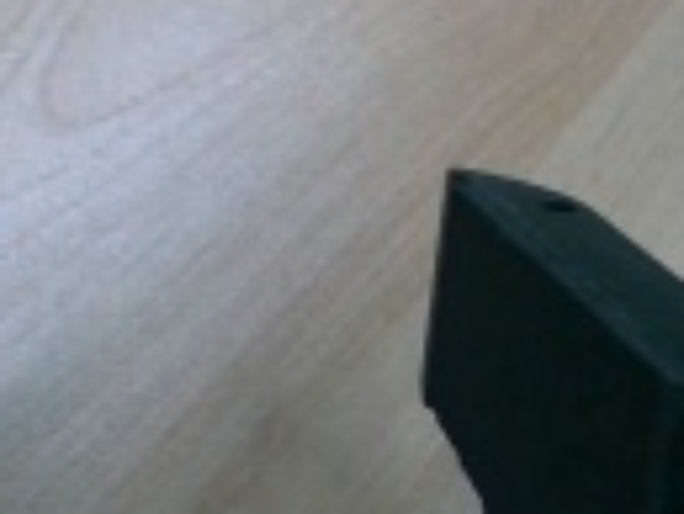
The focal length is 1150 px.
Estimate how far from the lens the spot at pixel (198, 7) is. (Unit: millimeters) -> 144 millimeters
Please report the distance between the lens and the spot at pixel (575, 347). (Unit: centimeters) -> 8.3 centimeters
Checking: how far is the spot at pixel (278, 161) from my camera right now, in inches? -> 5.3 inches
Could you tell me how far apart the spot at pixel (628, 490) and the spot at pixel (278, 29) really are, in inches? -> 3.3 inches
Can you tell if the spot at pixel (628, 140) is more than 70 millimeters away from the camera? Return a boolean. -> true
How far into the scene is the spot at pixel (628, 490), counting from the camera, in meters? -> 0.079 meters
